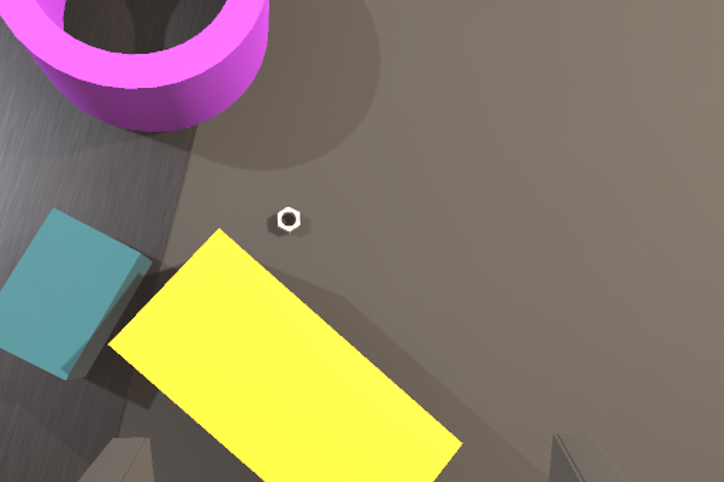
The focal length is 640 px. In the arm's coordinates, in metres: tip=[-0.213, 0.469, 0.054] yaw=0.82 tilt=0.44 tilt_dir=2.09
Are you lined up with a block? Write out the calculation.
Block: at (284, 387)
Going straight down, the gripper lands at: (313, 421)
Error right in the image ≈ -0.011 m
Error up in the image ≈ 0.012 m
Image right, in the arm's axes = (cos(yaw), sin(yaw)) = (cos(0.82), sin(0.82)) = (0.682, 0.731)
Image up, in the arm's axes = (-sin(yaw), cos(yaw)) = (-0.731, 0.682)
Move = error right × image right + error up × image up = -0.011 × (0.682, 0.731) + 0.012 × (-0.731, 0.682) = (-0.016, 0.000) m
Goal = tip + move = (-0.213, 0.469) + (-0.016, 0.000) = (-0.229, 0.469) m
Distance to move = √((-0.016)² + 0.000²) = 0.016 m
Lined up (within 0.02 m)? 0.016 < 0.02, so yes
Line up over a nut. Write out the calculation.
Nut: at (288, 211)
Going straight down, the gripper lands at: (313, 421)
Error right in the image ≈ -0.008 m
Error up in the image ≈ 0.084 m
Image right, in the arm's axes = (cos(yaw), sin(yaw)) = (cos(0.82), sin(0.82)) = (0.682, 0.731)
Image up, in the arm's axes = (-sin(yaw), cos(yaw)) = (-0.731, 0.682)
Move = error right × image right + error up × image up = -0.008 × (0.682, 0.731) + 0.084 × (-0.731, 0.682) = (-0.067, 0.051) m
Goal = tip + move = (-0.213, 0.469) + (-0.067, 0.051) = (-0.280, 0.520) m
Distance to move = √((-0.067)² + 0.051²) = 0.084 m
Already lined up (within 0.02 m)? 0.084 ≥ 0.02, so no
